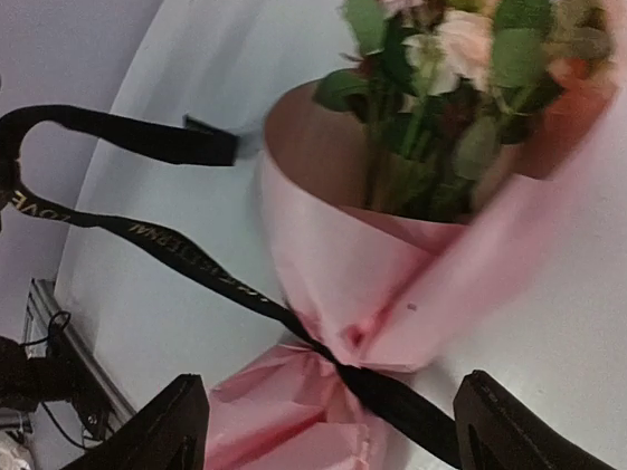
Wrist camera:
**Question:** Is the tool center point of the end effector to the left of the black ribbon at (x=381, y=394)?
1. No 2. Yes
**Answer:** 2.

**Question:** Determine whether the gripper fingers lie to the left or right of the light-pink paper at (x=381, y=286) in image coordinates.
1. left 2. right
**Answer:** 1.

**Question:** Moving the gripper 210 millimetres ahead, are its fingertips carried past the light-pink paper at (x=381, y=286)?
1. No 2. Yes
**Answer:** 2.

**Question:** On the screen, to get to the light-pink paper at (x=381, y=286), which vertical direction does the black ribbon at (x=381, y=394) need to take?
1. up 2. down
**Answer:** 1.

